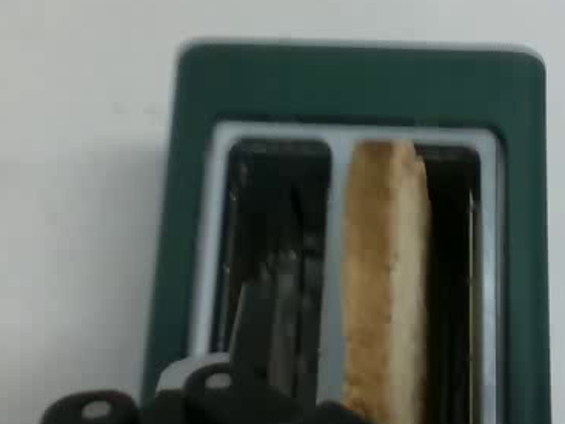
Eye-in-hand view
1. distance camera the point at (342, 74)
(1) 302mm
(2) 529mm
(1)
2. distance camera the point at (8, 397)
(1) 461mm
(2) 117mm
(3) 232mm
(1)
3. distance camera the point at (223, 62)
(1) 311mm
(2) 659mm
(1)
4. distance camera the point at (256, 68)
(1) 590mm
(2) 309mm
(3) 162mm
(2)
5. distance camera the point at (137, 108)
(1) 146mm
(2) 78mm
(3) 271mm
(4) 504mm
(4)
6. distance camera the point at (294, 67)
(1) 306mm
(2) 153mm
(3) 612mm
(1)
